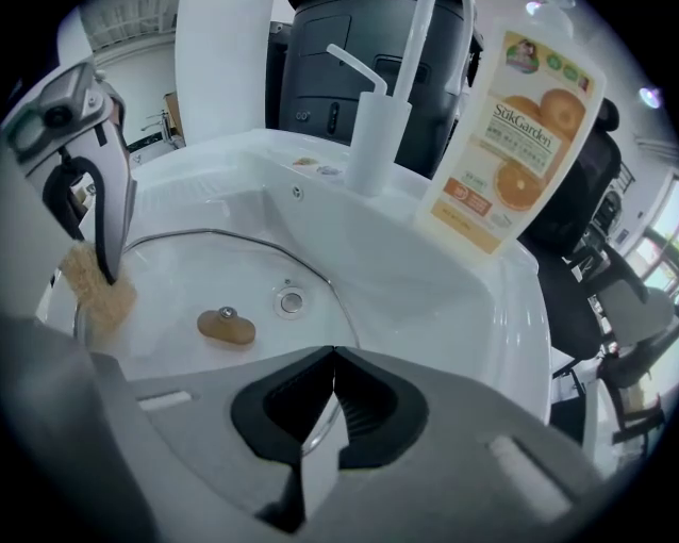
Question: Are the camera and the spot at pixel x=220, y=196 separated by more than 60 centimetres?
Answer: nope

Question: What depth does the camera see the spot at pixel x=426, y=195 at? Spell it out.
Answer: fourteen centimetres

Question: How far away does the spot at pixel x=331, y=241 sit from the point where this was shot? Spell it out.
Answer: twenty-four centimetres

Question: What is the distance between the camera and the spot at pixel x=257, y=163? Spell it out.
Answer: twenty-seven centimetres

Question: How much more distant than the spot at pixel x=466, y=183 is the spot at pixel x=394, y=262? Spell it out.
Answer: eight centimetres

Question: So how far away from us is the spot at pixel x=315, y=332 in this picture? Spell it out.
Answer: twenty-three centimetres

